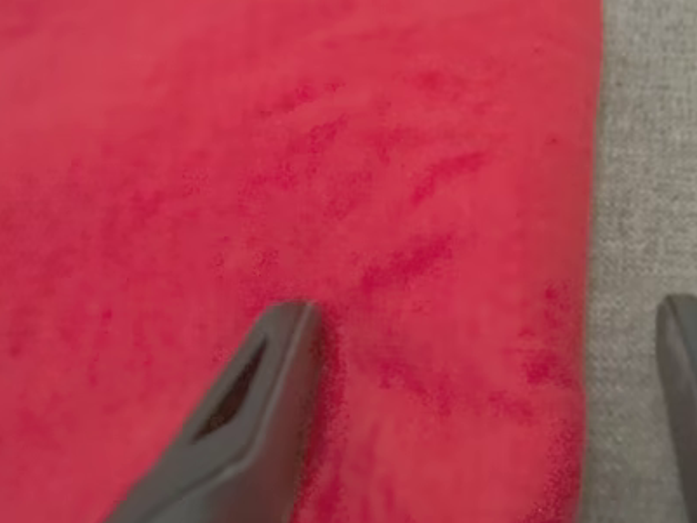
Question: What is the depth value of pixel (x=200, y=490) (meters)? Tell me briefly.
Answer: The range from the camera to pixel (x=200, y=490) is 0.084 m.

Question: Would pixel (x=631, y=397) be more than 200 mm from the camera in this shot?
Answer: no

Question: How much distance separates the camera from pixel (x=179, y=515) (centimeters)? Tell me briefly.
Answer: The depth of pixel (x=179, y=515) is 8.1 cm.

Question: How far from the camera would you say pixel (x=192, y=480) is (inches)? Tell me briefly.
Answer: The camera sees pixel (x=192, y=480) at a depth of 3.3 in.

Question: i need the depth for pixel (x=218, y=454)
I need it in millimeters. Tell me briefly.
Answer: Pixel (x=218, y=454) is at a depth of 88 mm.

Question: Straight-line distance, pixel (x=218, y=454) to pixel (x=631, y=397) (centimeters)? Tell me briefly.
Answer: The distance from pixel (x=218, y=454) to pixel (x=631, y=397) is 5.5 cm.

